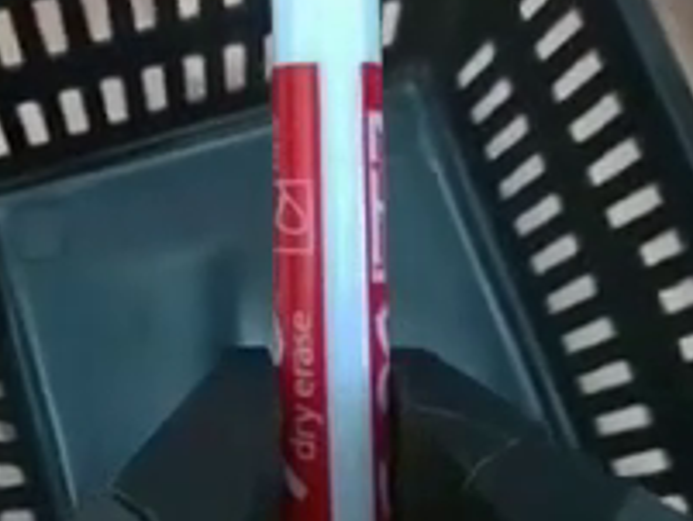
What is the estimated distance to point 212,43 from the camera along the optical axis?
173mm

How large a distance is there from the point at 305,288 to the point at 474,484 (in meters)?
0.027

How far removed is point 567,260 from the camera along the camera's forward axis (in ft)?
0.587

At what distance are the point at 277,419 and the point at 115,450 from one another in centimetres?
9.3

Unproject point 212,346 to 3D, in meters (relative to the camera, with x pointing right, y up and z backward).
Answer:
(-0.023, -0.014, -0.185)

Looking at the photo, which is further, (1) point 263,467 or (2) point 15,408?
(2) point 15,408

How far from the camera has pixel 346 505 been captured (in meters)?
0.099

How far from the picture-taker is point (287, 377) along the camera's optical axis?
101mm

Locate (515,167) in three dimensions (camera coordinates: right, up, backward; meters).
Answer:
(0.027, 0.015, -0.187)

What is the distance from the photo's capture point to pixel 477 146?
193 millimetres

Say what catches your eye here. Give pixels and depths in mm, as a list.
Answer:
- empty black basket (146,257): 187 mm

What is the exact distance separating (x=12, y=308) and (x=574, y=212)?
9.1 centimetres

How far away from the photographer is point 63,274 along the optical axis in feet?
0.602

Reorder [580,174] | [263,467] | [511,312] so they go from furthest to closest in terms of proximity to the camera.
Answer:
[511,312]
[580,174]
[263,467]

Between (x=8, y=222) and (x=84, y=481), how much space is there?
0.146 feet

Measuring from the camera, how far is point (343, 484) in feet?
0.326

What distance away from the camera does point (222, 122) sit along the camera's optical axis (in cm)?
19.2

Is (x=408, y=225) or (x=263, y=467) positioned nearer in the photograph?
(x=263, y=467)
